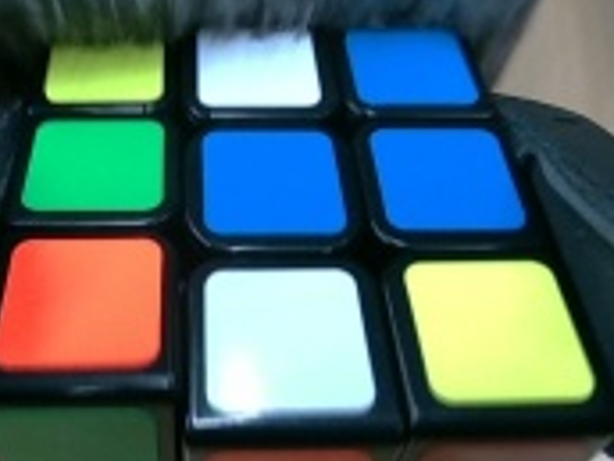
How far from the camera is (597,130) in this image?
0.328 ft

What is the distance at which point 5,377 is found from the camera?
0.069 m

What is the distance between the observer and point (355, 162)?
92 mm

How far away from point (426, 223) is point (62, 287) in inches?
1.55

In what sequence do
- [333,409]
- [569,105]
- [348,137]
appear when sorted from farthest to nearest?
1. [569,105]
2. [348,137]
3. [333,409]

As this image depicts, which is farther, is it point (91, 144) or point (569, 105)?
point (569, 105)

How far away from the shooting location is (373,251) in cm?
8.6

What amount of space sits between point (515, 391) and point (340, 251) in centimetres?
2.2

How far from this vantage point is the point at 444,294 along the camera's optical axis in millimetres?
82

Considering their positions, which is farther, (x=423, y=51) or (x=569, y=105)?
(x=569, y=105)

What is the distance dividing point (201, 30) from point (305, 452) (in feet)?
0.198

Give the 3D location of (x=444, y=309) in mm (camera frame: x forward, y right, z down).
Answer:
(81, 13, 8)

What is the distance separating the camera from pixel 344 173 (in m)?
0.090

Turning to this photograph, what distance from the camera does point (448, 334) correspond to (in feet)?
0.262

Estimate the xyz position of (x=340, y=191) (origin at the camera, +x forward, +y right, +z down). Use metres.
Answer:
(0.089, 0.004, -0.005)

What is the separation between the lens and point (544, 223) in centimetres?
9.0

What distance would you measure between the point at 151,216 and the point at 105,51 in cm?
3.1
